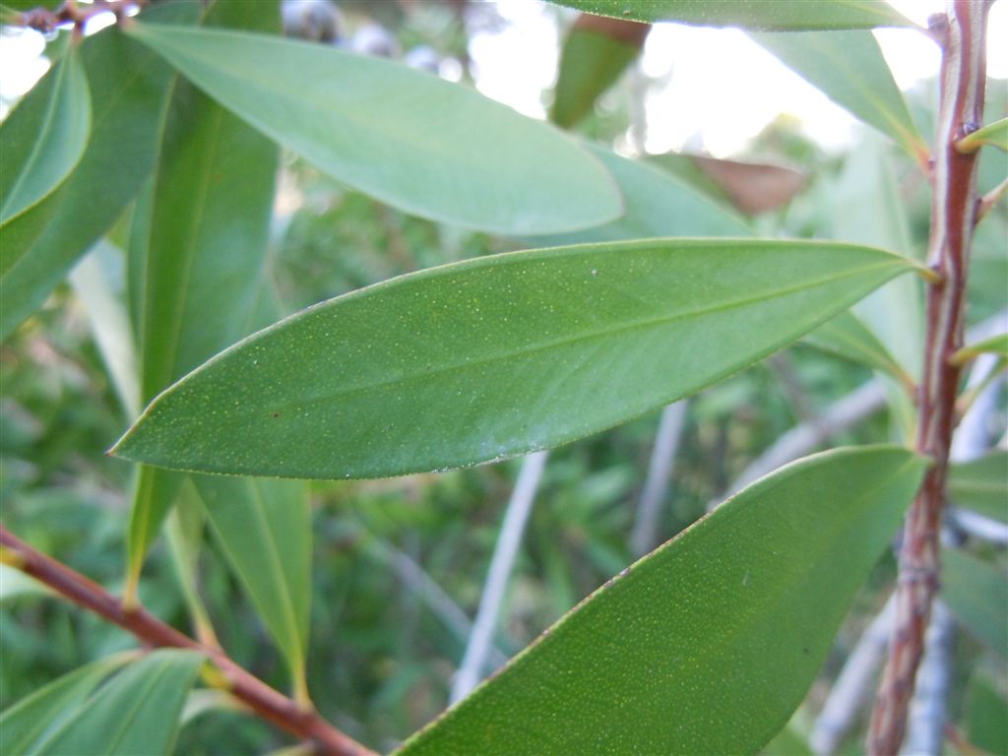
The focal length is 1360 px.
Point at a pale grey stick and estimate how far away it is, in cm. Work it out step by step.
Location: (499, 575)
Opposite edges: (459, 700), (537, 452)
Size in the image = √((537 − 459)² + (700 − 452)²) = 260 px
Real size ≈ 4.3 cm
Depth = focal length × real size ÷ size in the image = 1360 × 4.3 ÷ 260 = 22.5 cm
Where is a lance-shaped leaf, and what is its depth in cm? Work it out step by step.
Location: (496, 353)
Opposite edges: (115, 451), (908, 263)
Size in the image = √((908 − 115)² + (451 − 263)²) = 815 px
Real size ≈ 6.9 cm
Depth = focal length × real size ÷ size in the image = 1360 × 6.9 ÷ 815 = 11.5 cm
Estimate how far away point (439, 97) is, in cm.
14.2
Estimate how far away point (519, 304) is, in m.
0.115
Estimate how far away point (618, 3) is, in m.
0.116
